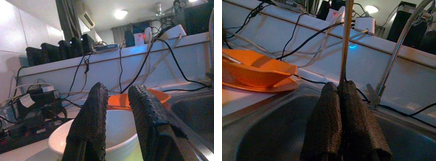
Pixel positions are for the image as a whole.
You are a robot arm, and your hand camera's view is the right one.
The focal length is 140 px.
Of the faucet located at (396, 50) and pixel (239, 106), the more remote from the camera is the faucet located at (396, 50).
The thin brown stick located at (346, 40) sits 3.0 inches from the camera.
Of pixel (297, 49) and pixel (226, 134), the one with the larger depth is pixel (297, 49).
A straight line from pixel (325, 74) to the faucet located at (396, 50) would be 10.1 inches long.
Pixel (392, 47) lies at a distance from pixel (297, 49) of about 12.4 inches.
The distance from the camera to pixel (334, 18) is 19.9 inches.
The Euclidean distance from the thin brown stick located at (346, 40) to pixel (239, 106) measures 9.1 inches.
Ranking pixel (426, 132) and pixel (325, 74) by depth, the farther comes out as pixel (325, 74).
